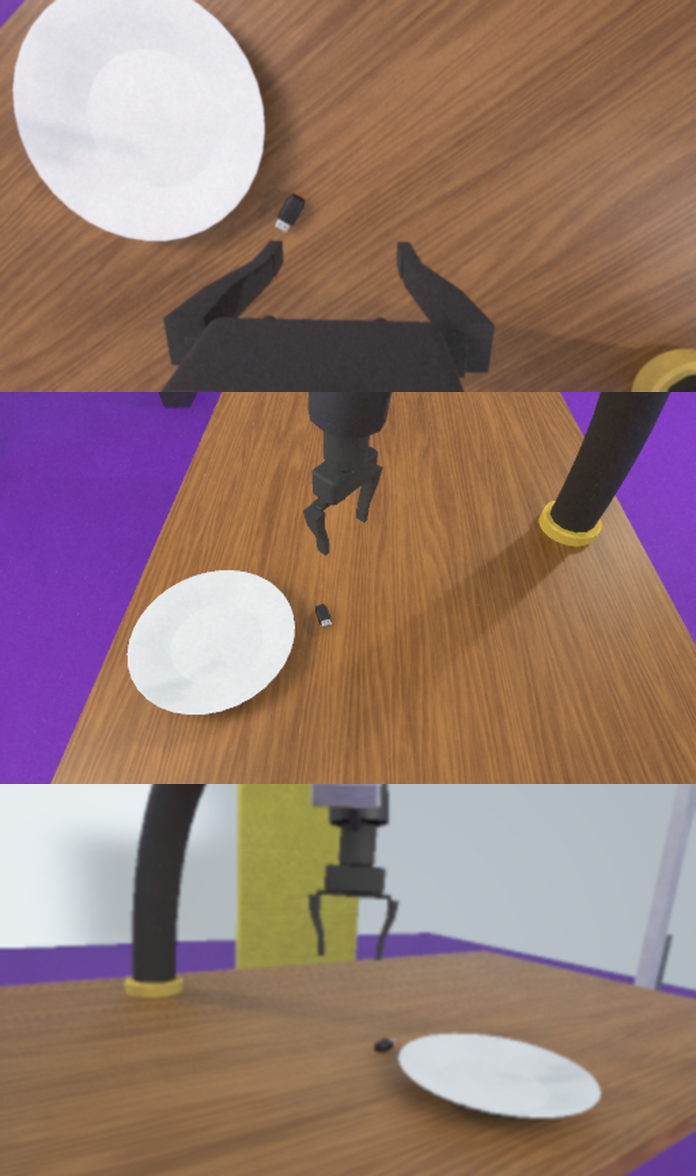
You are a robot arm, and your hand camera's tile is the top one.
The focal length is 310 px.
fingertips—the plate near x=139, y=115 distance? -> roughly 23.0 centimeters
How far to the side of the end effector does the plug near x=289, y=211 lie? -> Approximately 5.1 centimeters to the left.
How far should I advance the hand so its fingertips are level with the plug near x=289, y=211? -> That'd be 10.6 centimeters.
